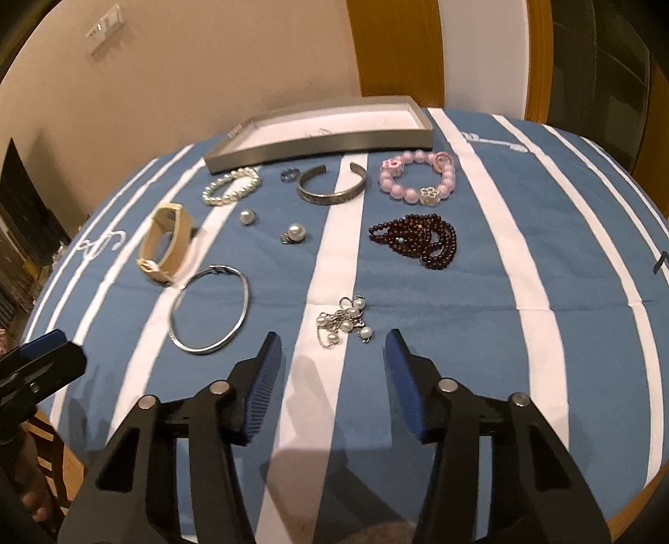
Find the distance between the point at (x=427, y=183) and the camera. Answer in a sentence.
I'd say 9 in.

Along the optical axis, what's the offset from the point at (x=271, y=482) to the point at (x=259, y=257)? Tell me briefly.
Something like 4 in.

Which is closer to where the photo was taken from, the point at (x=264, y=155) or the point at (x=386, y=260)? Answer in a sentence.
The point at (x=386, y=260) is the nearer one.

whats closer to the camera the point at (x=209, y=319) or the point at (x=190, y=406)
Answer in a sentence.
The point at (x=190, y=406) is closer.

